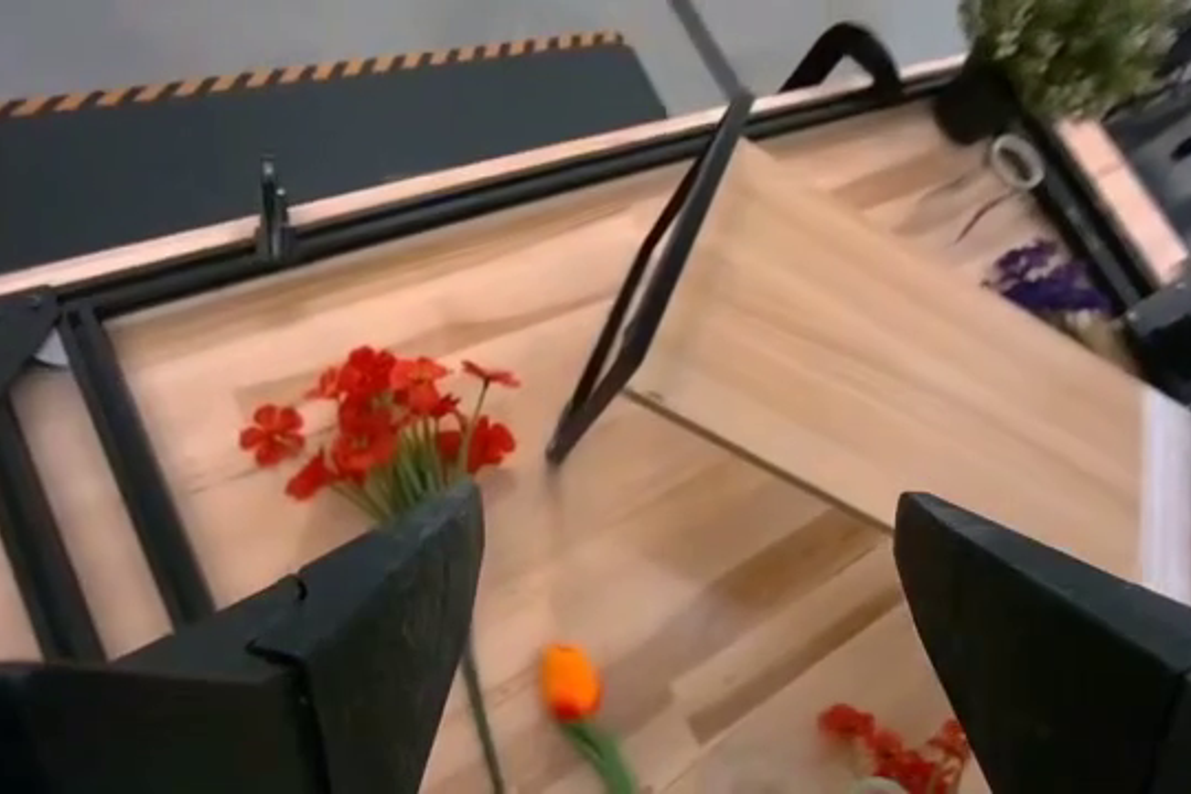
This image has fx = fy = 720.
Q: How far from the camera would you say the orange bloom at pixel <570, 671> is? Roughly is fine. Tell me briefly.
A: The distance between the lens and the orange bloom at pixel <570, 671> is 17 in.
